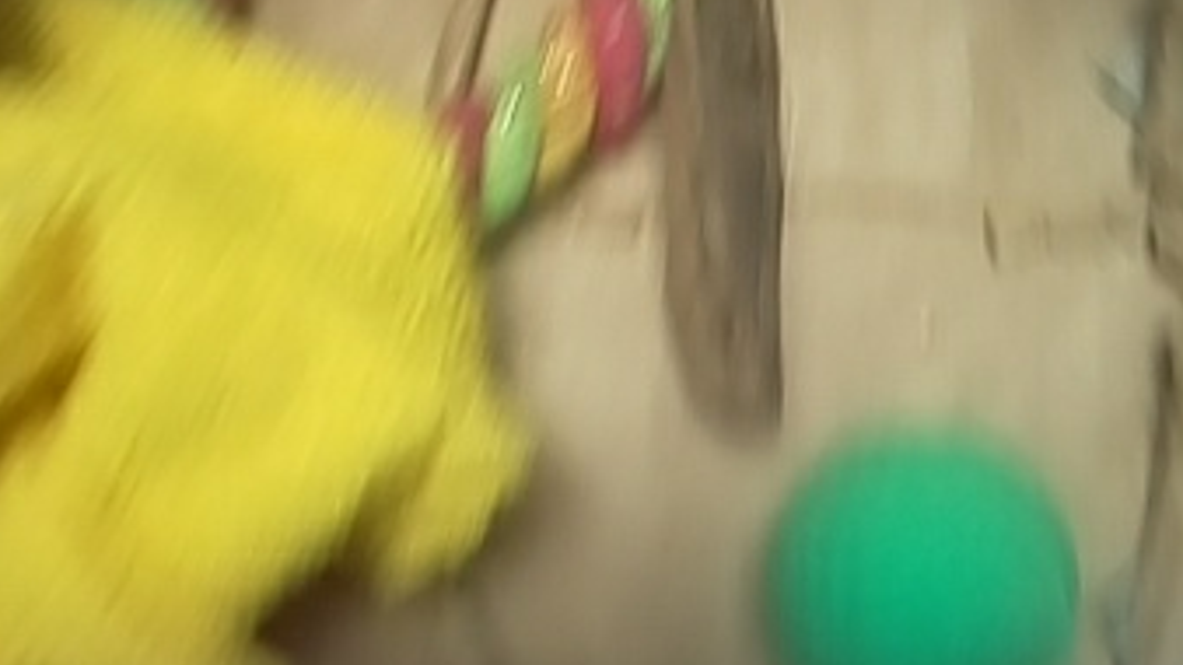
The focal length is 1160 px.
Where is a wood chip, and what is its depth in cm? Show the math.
Position in the image: (726, 180)
Edges: (659, 166), (782, 166)
Span in the image = 782 − 659 = 123 px
True span ≈ 1.8 cm
Distance = focal length × true span / span in the image = 1160 × 1.8 / 123 = 17.0 cm
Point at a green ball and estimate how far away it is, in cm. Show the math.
Position in the image: (922, 582)
Edges: (764, 589), (1076, 589)
Span in the image = 1076 − 764 = 312 px
True span ≈ 4.0 cm
Distance = focal length × true span / span in the image = 1160 × 4.0 / 312 = 14.9 cm
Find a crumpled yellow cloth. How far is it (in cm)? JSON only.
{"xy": [89, 362], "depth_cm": 11.1}
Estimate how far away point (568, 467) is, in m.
0.168
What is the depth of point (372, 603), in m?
0.166
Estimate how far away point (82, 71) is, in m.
0.132
